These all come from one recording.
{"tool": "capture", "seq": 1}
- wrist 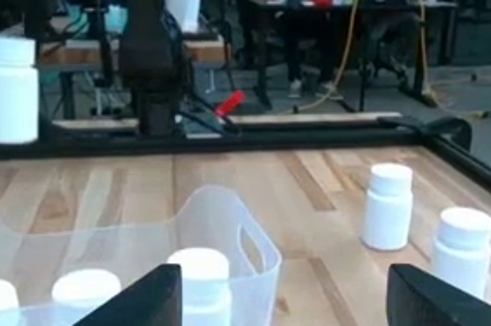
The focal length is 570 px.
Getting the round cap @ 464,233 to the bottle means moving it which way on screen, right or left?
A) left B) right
A
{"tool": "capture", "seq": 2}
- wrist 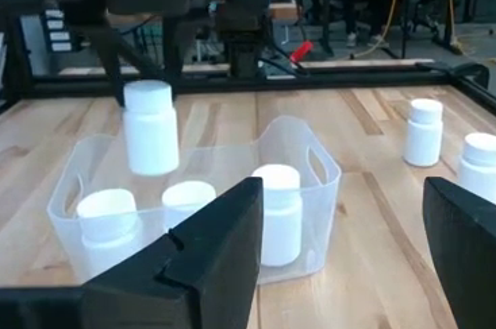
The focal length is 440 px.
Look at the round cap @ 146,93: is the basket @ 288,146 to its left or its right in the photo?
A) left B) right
B
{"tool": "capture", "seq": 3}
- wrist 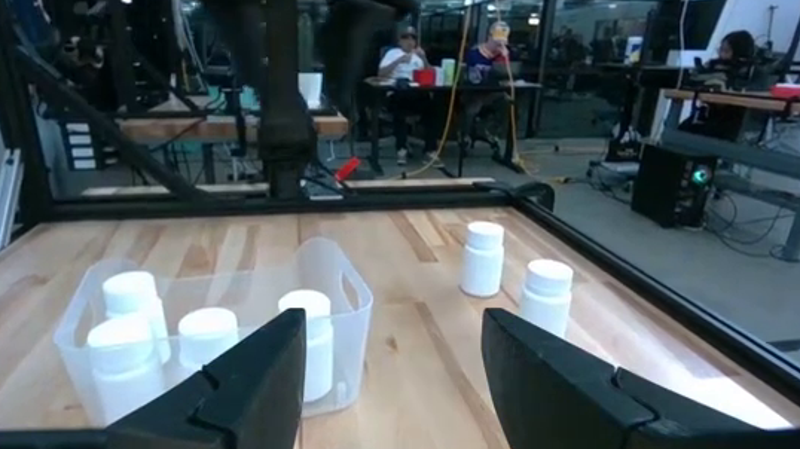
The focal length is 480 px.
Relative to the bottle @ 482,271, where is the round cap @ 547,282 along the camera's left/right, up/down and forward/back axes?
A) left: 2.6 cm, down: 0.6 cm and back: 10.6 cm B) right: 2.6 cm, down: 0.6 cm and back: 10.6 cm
B
